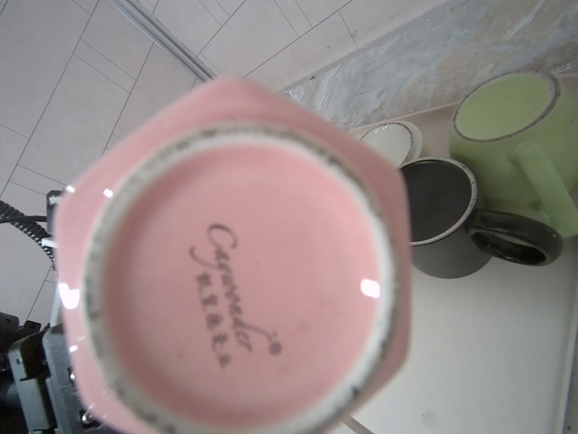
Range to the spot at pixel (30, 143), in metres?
Estimated at 0.473 m.
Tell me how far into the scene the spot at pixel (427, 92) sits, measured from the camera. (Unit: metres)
Maybe 0.392 m.
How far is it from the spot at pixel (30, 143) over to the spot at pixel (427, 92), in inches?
I get 30.4 in.
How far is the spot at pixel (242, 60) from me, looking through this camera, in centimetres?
Close to 66.4 cm.
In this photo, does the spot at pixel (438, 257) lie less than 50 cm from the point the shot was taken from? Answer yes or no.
Yes.
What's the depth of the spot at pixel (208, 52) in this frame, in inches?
About 26.4 in from the camera.
